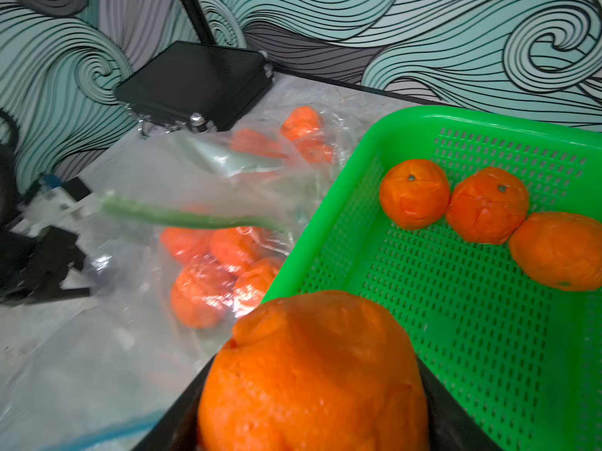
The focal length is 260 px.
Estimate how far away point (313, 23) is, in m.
0.508
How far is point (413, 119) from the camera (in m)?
0.296
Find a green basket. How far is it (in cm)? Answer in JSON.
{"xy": [551, 362], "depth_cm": 22.7}
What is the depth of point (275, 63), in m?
0.628
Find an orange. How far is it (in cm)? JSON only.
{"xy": [561, 245], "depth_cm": 22.2}
